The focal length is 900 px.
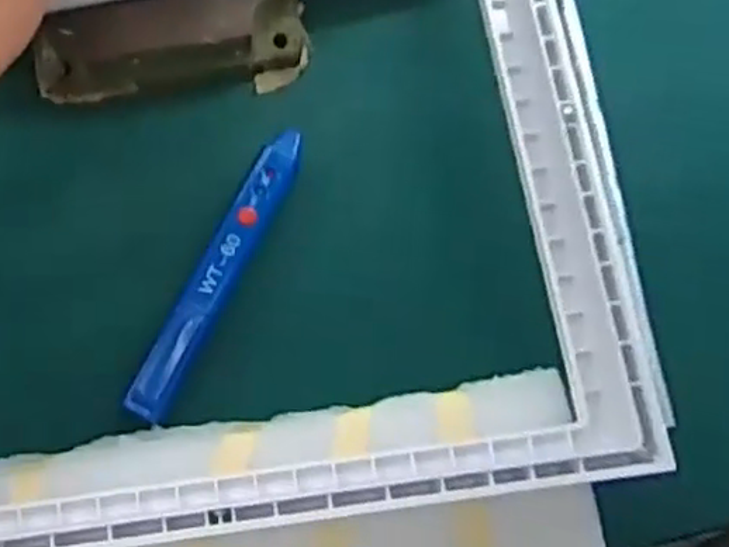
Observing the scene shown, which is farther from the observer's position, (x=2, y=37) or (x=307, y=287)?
(x=307, y=287)

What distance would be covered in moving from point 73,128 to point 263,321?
0.125 meters

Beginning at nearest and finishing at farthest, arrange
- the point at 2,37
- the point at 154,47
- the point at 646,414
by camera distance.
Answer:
the point at 2,37
the point at 646,414
the point at 154,47

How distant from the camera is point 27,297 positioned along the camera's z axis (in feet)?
1.257

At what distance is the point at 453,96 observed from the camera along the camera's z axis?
17.54 inches

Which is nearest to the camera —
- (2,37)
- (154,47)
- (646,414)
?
(2,37)

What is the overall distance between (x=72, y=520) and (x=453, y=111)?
0.842 feet

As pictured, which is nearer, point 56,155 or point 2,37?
point 2,37

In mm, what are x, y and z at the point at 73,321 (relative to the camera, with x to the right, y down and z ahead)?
(-131, 22, 389)

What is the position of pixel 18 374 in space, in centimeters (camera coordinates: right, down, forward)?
(-15.2, 4.5, 37.7)

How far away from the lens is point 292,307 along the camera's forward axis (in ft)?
1.339

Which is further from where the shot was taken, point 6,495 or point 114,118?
point 114,118

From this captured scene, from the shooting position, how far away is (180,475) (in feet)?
1.126

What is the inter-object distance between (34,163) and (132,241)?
0.188 ft

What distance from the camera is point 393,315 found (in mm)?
412

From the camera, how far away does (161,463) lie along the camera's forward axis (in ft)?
1.151

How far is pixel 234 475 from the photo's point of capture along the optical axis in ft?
1.126

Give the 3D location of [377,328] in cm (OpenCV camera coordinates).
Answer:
(0.4, 2.4, 41.0)

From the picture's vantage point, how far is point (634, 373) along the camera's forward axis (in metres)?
0.357

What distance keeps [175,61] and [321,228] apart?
103mm

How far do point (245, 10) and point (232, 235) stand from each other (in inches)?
4.00

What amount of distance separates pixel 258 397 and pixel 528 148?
0.154 meters

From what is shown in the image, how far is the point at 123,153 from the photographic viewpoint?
1.317 ft
